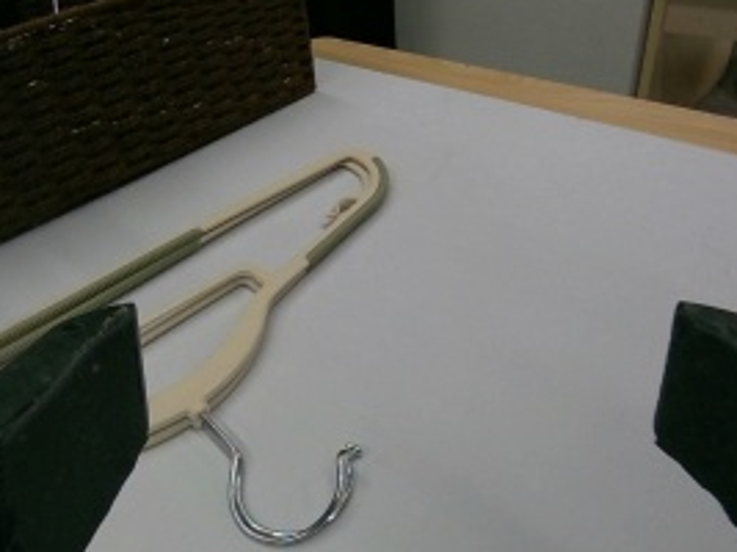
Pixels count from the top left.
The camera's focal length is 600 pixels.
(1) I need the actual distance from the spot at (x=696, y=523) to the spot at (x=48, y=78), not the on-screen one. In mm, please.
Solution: 425
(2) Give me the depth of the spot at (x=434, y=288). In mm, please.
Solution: 320
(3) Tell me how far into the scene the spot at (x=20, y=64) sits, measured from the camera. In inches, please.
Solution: 15
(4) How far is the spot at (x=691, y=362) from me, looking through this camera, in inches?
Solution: 4
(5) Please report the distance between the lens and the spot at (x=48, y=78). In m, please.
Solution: 0.38
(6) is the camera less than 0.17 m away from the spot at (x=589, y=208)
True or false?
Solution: false
